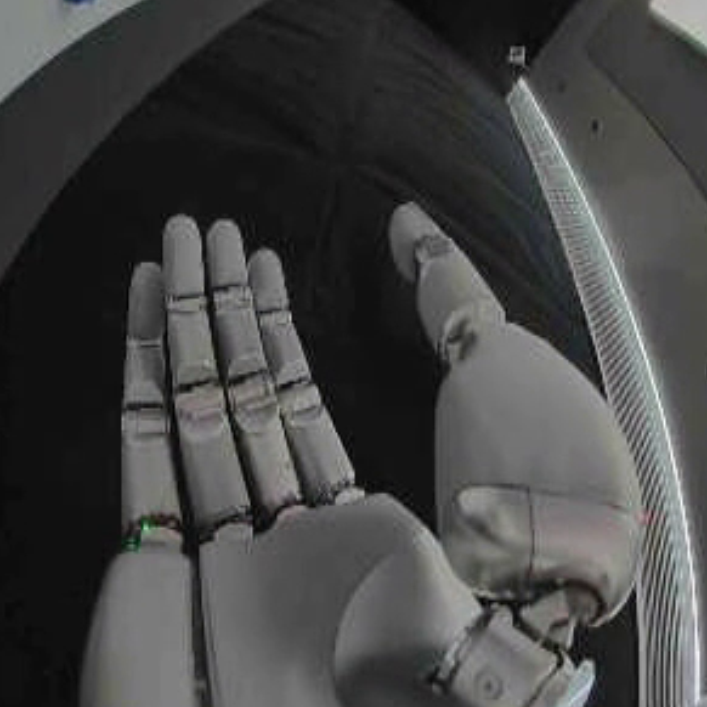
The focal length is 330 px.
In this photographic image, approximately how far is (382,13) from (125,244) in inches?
85.77

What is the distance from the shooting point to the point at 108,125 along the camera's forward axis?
0.820 feet

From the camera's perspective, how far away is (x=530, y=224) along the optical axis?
150.4 cm

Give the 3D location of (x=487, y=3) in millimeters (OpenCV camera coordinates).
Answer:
(1065, -2214, 1858)

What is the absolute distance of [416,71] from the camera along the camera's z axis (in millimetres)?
1558

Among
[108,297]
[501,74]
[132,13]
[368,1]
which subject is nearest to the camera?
[132,13]

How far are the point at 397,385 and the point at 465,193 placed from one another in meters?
0.87

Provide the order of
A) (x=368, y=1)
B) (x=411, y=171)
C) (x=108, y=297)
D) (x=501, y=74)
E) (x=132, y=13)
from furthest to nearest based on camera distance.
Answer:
(x=501, y=74)
(x=368, y=1)
(x=411, y=171)
(x=108, y=297)
(x=132, y=13)

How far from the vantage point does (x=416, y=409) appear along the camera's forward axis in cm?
73.4

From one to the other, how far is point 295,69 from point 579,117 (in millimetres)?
1878

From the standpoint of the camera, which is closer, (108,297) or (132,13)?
(132,13)

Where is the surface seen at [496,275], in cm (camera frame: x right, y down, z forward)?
(53.4, -22.6, 113.2)

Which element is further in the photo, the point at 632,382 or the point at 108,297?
the point at 632,382

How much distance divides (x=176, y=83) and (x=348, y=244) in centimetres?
64.6

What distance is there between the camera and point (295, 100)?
3.094ft

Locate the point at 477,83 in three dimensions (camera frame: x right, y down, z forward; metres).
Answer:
(0.968, -1.672, 2.080)

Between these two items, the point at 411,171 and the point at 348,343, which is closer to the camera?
the point at 348,343

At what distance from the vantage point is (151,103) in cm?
67.5

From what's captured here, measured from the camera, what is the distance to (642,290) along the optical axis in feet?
3.81

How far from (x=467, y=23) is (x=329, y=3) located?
4.453 feet

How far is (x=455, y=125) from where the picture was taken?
149.8 cm

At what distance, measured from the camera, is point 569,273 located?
5.068ft

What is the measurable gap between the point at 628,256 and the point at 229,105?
1817 millimetres
